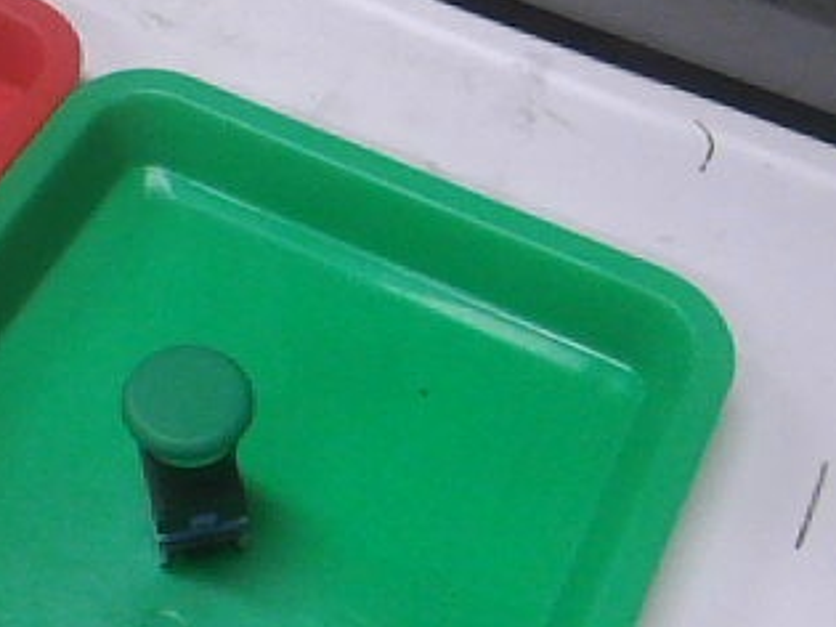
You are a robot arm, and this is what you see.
Is the green button under 0.02m wide? Yes or no?
Answer:
No
which way should the green button move sideways to be horizontally centered in the image? one word please.
Answer:
Right
